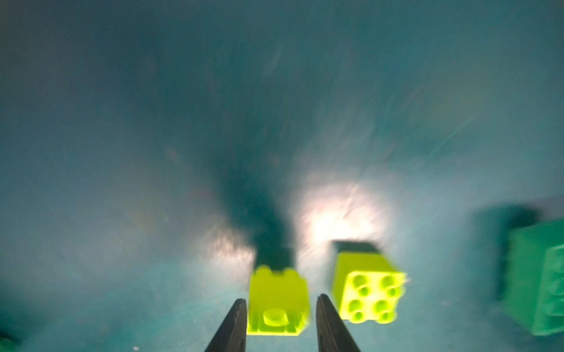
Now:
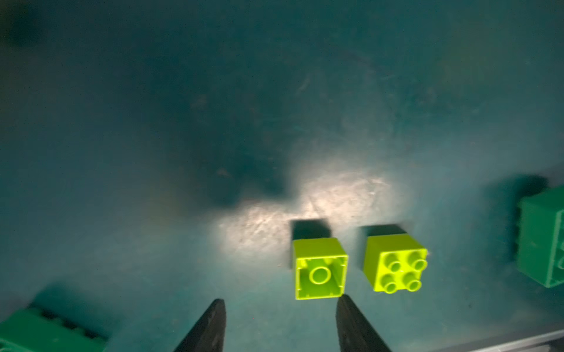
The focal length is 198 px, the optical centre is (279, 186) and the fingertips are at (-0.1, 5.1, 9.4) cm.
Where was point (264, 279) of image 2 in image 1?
[214, 288]
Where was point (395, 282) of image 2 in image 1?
[364, 310]
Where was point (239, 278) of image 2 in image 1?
[185, 284]
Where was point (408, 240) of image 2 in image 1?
[381, 262]
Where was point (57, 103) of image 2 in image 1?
out of view
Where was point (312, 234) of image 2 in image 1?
[275, 245]
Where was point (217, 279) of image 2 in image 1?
[159, 283]
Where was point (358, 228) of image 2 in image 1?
[328, 242]
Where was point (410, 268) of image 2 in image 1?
[382, 294]
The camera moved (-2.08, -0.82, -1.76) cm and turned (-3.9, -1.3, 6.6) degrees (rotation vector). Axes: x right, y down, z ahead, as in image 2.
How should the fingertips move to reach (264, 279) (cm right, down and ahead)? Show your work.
Match in image 1: (214, 288)
Lens distortion: small
Without the rotation = (214, 288) rotated by (3.9, 1.3, -6.6) degrees = (232, 277)
Shift in x = 232 - 264 = -32 px
Pixels from centre = 232 - 279 = -47 px
Depth = (focal length · move right - pixels from centre · move ahead) / shift = (198 · (-2.08) - (-47) · (-1.76)) / (-32) = (-411.84 - 82.72) / (-32) = -494.56 / (-32) = 15.5 cm
Right of the camera ≈ -1.2 cm
Down from the camera ≈ 6.8 cm
From the fingertips = (right, down, depth) - fingertips = (-1.2, 6.8, 15.5) - (-0.1, 5.1, 9.4) = (-1.1, 1.7, 6.1) cm
Between the fingers? no
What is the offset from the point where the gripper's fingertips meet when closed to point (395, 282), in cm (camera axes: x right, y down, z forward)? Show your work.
Match in image 1: (364, 310)
Lens distortion: small, but non-square pixels can throw off triangulation
Depth by eye ≈ 13.7 cm
Right of the camera ≈ 8.1 cm
Down from the camera ≈ 6.2 cm
From the fingertips = (right, down, depth) - fingertips = (8.1, 6.2, 13.7) - (-0.1, 5.1, 9.4) = (8.2, 1.1, 4.3) cm
Between the fingers? no
